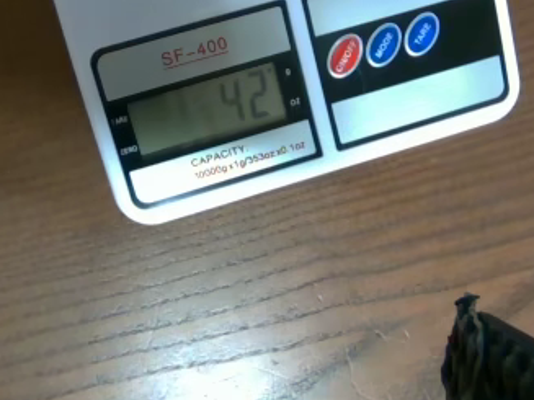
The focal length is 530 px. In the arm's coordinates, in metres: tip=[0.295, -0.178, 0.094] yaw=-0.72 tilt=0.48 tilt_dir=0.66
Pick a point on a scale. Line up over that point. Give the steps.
Scale: at (284, 15)
Spot straight below the gripper: (167, 251)
Error right in the picture ~ 0.037 m
Error up in the picture ~ 0.082 m
Picture right, in the arm's axes = (cos(yaw), sin(yaw)) = (cos(-0.72), sin(-0.72)) = (0.752, -0.659)
Picture up, in the arm's axes = (-sin(yaw), cos(yaw)) = (0.659, 0.752)
Move = error right * picture right + error up * picture up = 0.037 * (0.752, -0.659) + 0.082 * (0.659, 0.752) = (0.082, 0.037) m
Target = tip + move = (0.295, -0.178) + (0.082, 0.037) = (0.377, -0.141) m
Distance to move = sqrt(0.082**2 + 0.037**2) = 0.090 m
Already lined up (within 0.02 m)? 0.090 >= 0.02, so no
